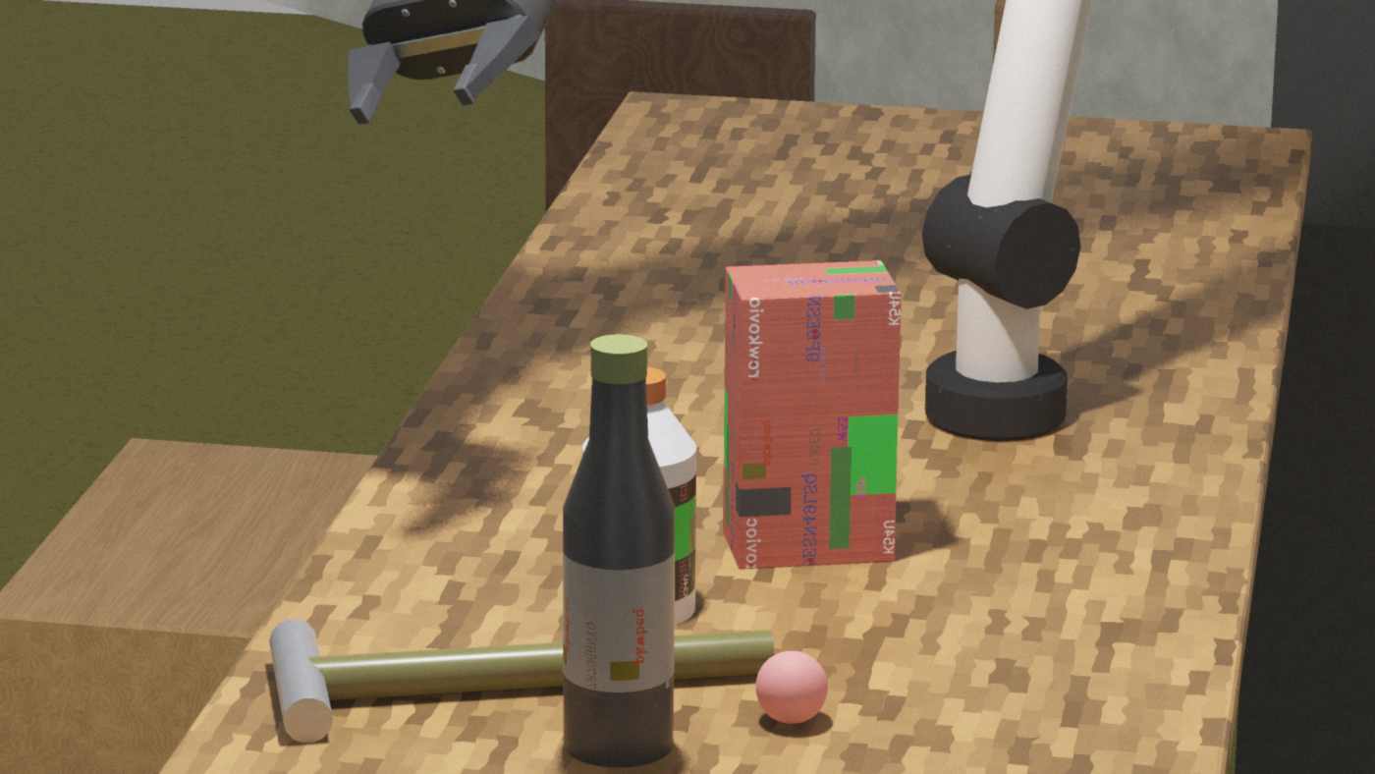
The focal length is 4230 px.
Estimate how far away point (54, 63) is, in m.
6.84
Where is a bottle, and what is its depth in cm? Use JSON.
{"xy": [618, 576], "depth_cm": 223.9}
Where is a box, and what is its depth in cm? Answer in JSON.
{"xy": [810, 414], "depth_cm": 251.2}
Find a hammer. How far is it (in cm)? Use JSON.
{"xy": [462, 670], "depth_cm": 235.2}
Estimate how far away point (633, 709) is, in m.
2.27
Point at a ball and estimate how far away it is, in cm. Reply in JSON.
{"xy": [792, 687], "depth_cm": 230.9}
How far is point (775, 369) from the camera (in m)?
2.50
